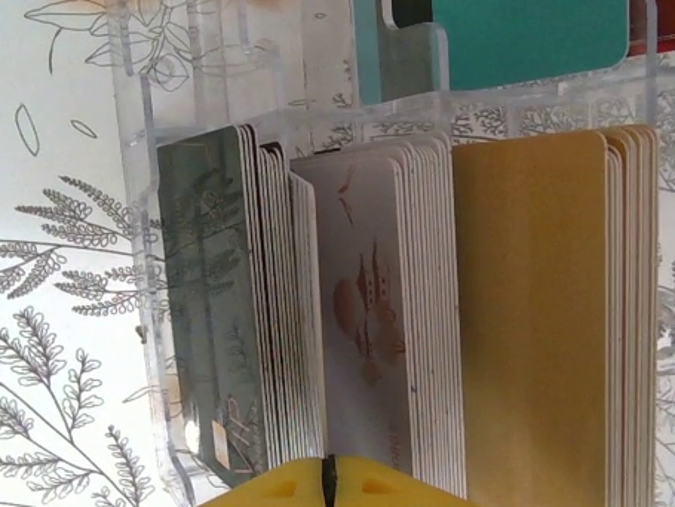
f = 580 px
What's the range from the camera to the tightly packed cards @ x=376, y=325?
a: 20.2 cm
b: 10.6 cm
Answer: b
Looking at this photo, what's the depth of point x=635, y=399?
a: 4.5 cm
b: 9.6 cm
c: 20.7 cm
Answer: b
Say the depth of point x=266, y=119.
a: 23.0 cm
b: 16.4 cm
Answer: b
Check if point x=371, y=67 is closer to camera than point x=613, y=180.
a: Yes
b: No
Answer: b
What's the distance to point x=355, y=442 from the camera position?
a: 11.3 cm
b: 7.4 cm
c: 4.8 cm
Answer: a
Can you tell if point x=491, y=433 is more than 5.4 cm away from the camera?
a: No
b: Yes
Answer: b
